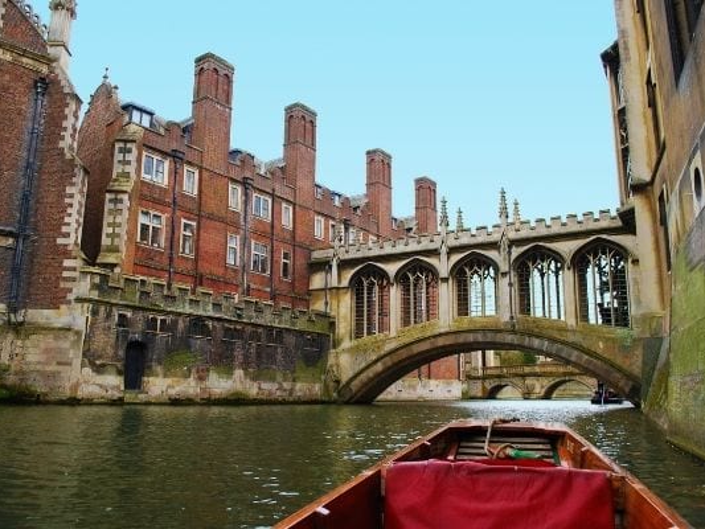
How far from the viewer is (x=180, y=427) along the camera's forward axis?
46.7ft

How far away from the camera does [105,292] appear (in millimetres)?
23530

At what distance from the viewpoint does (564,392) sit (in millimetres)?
73880

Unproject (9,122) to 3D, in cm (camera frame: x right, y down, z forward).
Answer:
(-1262, -524, 2348)

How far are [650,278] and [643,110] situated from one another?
5.52 meters

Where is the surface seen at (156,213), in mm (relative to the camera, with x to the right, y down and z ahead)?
(-9203, -2394, 29999)

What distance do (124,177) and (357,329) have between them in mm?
13785

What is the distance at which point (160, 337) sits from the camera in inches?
991

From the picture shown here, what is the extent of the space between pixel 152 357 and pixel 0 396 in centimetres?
558

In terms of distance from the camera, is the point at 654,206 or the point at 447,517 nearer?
the point at 447,517

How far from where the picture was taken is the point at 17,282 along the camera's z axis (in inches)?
890

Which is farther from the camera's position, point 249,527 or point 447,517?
point 249,527

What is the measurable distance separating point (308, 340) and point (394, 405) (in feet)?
19.2

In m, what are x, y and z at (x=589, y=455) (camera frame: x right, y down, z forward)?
(2.23, 1.80, 6.04)

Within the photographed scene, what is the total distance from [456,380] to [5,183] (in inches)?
1403

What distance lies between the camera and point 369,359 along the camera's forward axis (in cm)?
3116

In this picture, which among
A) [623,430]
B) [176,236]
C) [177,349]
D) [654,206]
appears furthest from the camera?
[176,236]

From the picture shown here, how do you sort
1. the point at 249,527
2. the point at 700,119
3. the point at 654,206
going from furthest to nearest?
the point at 654,206, the point at 700,119, the point at 249,527

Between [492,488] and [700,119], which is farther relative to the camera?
[700,119]

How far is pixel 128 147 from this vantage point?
29056 mm

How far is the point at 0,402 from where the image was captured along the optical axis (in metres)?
20.3

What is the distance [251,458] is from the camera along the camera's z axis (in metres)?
9.82

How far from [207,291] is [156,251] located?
4292 millimetres
